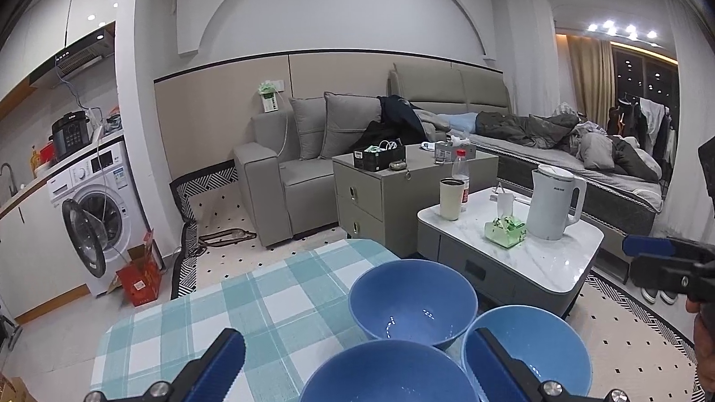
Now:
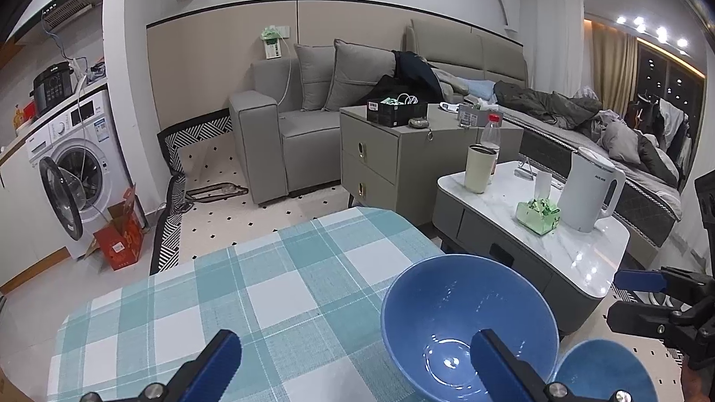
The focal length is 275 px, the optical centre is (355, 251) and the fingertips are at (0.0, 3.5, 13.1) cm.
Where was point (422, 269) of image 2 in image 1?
[379, 271]
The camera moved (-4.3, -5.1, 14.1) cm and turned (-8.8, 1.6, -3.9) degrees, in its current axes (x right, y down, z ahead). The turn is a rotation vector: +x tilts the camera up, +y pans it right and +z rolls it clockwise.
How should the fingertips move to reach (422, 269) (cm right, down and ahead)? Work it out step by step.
In image 1: (379, 271)
Lens distortion: small
Without the rotation = (379, 271) rotated by (8.8, -1.6, 3.9) degrees = (371, 230)
Shift in x = 371 − 422 = -51 px
Pixels from centre = 371 − 355 = 16 px
Depth = (focal length × move right − pixels from centre × move ahead) / shift = (275 × (-4.3) − 16 × 14.1) / (-51) = (-1182.5 − 225.6) / (-51) = -1408.1 / (-51) = 27.6 cm
Right of the camera ≈ 6.9 cm
Down from the camera ≈ 1.9 cm
From the fingertips = (right, down, depth) − fingertips = (6.9, 1.9, 27.6) − (0.0, 3.5, 13.1) = (6.9, -1.6, 14.5) cm
Is that point where the fingertips would close? no
